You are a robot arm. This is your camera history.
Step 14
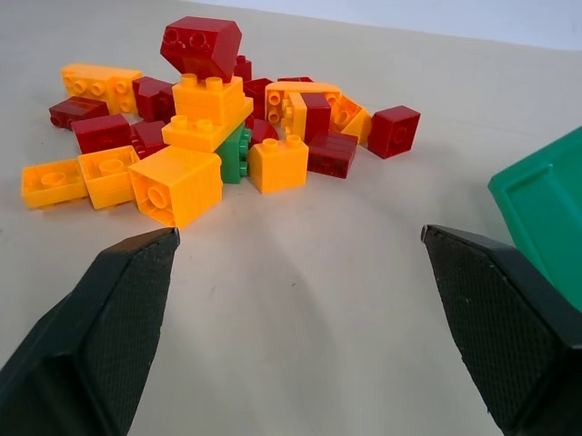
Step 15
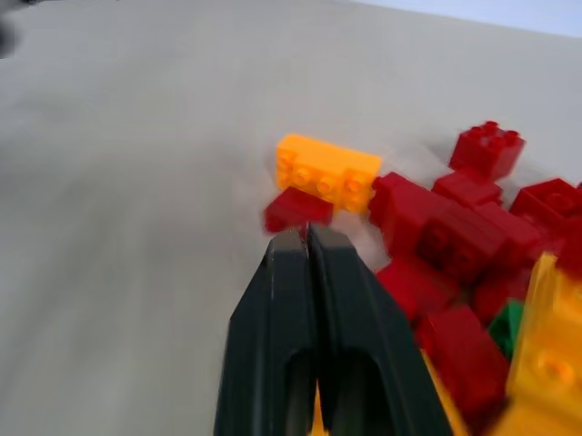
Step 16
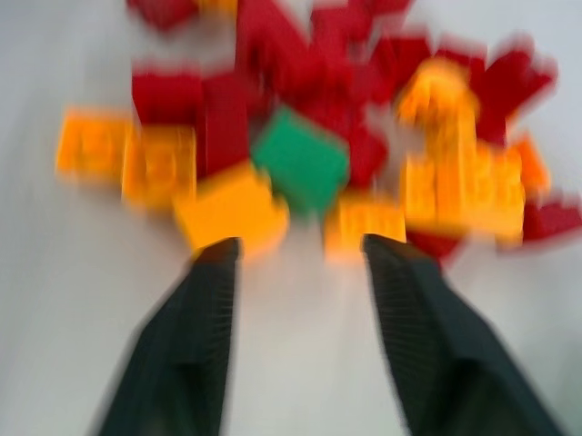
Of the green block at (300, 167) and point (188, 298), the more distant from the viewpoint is the green block at (300, 167).
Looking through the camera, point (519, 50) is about 19.0 cm away.
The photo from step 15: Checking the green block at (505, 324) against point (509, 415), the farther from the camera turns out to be the green block at (505, 324).
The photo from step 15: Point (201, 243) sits 19.2 cm from the camera.
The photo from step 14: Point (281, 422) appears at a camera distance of 12.6 cm.
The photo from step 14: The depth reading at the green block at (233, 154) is 21.4 cm.
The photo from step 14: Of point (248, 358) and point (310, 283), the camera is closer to point (248, 358).
